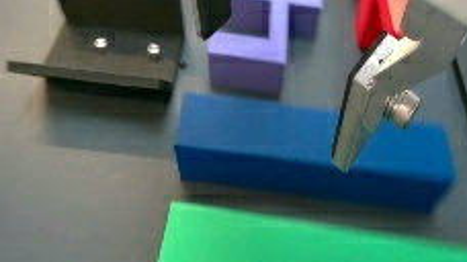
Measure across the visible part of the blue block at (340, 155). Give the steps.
Actual size ≈ 19.8 cm
Endpoints: (176, 134), (454, 171)
Apparent size = √((454 - 176)² + (171 - 134)²) = 280 px
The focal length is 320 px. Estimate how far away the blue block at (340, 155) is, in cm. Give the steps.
Distance = focal length × actual size / apparent size = 320 × 19.8 / 280 = 22.6 cm
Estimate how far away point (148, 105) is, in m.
0.282
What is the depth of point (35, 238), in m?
0.225
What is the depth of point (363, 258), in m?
0.193
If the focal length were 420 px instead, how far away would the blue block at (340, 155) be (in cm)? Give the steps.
Distance = focal length × actual size / apparent size = 420 × 19.8 / 280 = 29.7 cm
